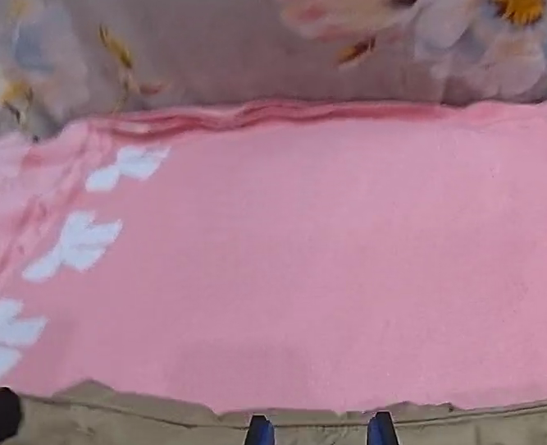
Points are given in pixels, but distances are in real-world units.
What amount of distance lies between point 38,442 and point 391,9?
50.4cm

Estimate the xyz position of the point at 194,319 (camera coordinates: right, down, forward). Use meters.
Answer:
(-0.062, 0.074, 0.388)

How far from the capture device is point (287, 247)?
0.438m

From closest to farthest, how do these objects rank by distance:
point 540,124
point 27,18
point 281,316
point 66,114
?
point 281,316 < point 540,124 < point 27,18 < point 66,114

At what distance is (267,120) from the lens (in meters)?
0.635

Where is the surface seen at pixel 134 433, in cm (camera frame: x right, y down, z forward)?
(-7.7, 11.0, 24.8)

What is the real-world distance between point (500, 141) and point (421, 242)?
0.184m

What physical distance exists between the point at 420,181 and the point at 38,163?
19.69 inches

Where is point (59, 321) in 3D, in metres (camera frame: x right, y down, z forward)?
(-0.195, 0.082, 0.424)

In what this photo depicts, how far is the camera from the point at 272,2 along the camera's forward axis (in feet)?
1.703

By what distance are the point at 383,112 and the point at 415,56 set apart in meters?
0.082

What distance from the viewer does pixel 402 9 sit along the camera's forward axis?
0.500 metres

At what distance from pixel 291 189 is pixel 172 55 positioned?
246 mm

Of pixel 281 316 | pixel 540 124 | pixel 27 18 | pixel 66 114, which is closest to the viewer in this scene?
pixel 281 316

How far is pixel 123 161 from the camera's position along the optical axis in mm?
635

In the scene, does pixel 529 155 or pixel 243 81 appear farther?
pixel 243 81

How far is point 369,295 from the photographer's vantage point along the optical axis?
366mm

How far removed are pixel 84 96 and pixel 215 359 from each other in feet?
1.579

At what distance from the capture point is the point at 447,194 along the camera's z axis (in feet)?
1.459

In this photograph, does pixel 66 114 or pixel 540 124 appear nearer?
pixel 540 124

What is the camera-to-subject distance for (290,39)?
55.4 centimetres

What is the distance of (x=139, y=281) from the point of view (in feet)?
1.477

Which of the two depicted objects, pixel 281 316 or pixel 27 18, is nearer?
pixel 281 316
